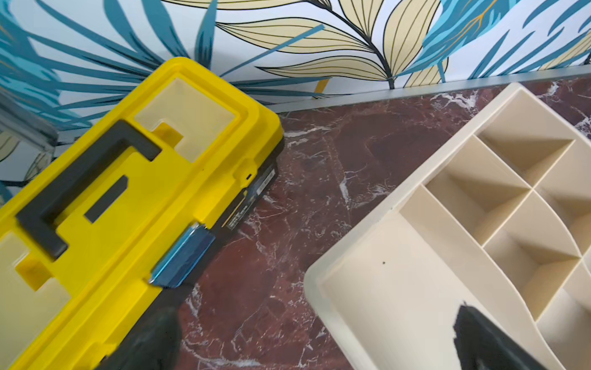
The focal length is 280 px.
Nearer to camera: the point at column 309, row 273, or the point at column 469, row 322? point at column 469, row 322
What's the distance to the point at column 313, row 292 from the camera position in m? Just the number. 0.156
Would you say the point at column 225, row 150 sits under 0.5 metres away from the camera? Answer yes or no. Yes
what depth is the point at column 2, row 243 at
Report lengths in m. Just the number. 0.289
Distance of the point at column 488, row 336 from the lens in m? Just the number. 0.078
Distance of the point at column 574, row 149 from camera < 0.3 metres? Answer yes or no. Yes
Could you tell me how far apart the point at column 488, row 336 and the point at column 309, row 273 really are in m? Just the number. 0.091
